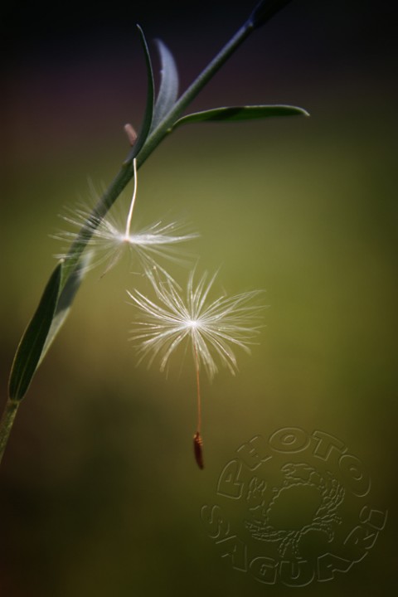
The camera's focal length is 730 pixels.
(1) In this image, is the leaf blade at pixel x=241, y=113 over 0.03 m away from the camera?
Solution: yes
